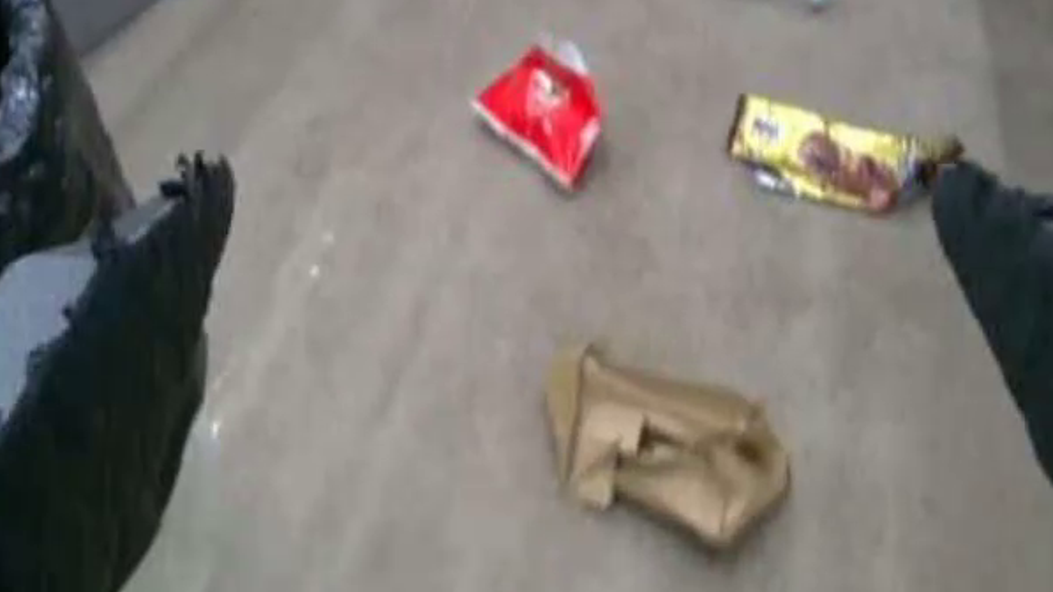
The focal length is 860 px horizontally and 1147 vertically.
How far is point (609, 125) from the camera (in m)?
0.898
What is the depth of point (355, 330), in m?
0.762
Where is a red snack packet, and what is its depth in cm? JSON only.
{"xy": [537, 106], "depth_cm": 87.7}
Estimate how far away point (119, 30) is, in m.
1.227
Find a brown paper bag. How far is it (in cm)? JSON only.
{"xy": [685, 450], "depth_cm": 57.6}
